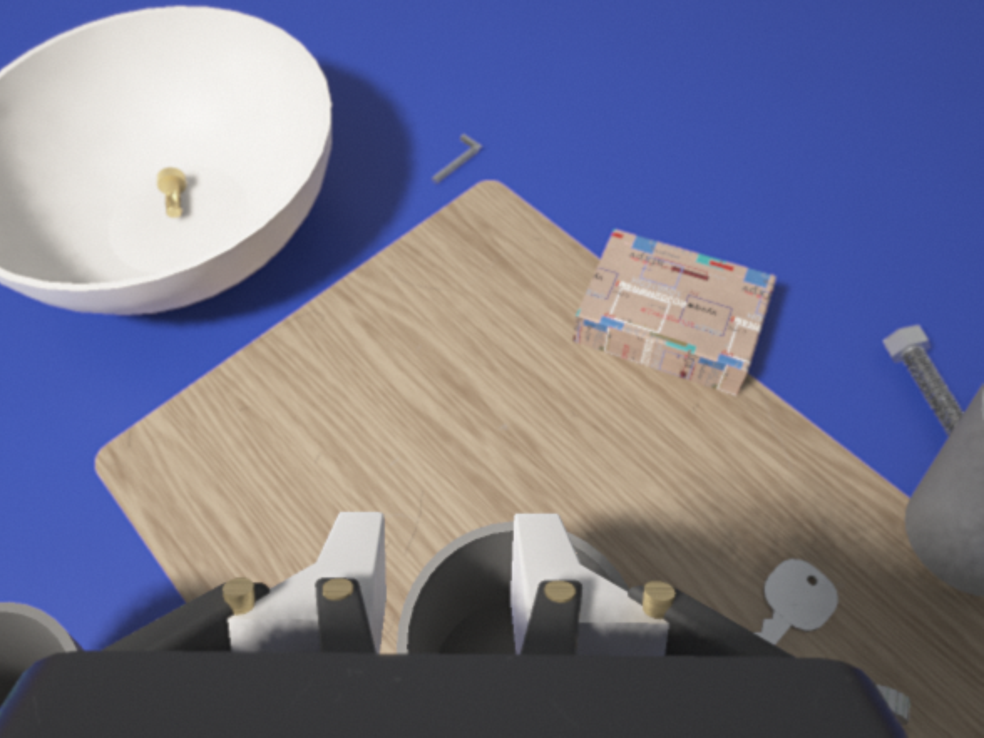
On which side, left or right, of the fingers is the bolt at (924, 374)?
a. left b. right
b
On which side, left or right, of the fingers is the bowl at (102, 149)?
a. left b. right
a
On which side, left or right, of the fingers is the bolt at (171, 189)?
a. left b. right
a
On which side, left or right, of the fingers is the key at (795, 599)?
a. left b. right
b
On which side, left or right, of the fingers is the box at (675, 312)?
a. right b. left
a
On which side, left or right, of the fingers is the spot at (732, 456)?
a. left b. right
b
